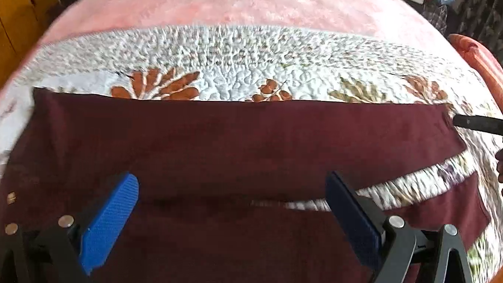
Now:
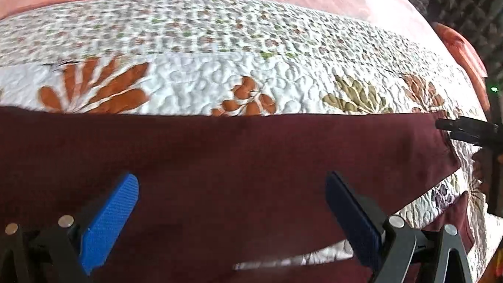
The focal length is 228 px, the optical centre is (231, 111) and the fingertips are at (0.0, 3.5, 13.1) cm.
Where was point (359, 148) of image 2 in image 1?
[359, 127]
